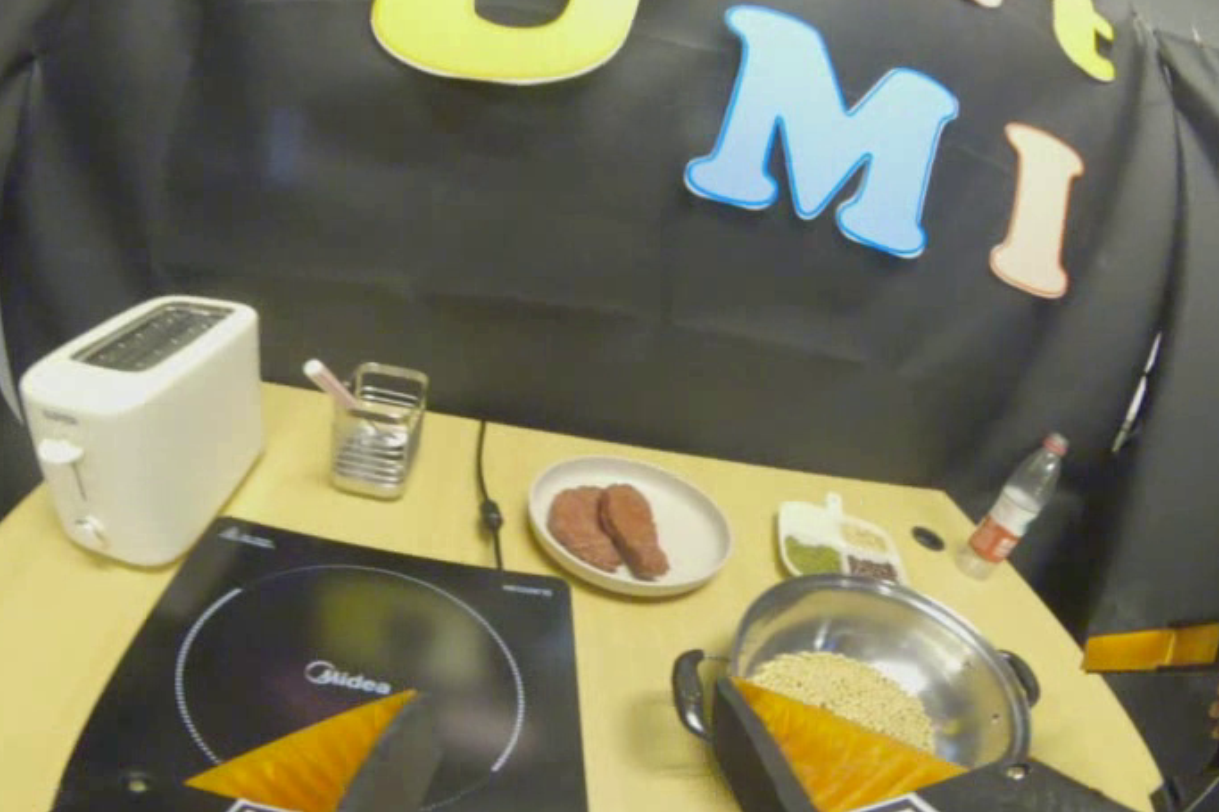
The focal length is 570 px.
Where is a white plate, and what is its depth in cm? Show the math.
Location: (689, 523)
Edges: (529, 502), (728, 551)
Size in pixels = √((728 − 529)² + (551 − 502)²) = 205 px
True size ≈ 20.8 cm
Distance = focal length × true size ÷ size in pixels = 570 × 20.8 ÷ 205 = 57.8 cm
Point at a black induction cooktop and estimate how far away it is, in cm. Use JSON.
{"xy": [300, 625], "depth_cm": 31.8}
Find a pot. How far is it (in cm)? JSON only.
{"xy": [871, 621], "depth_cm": 44.3}
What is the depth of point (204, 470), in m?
0.422
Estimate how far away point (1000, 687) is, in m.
0.334
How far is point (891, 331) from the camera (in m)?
0.730
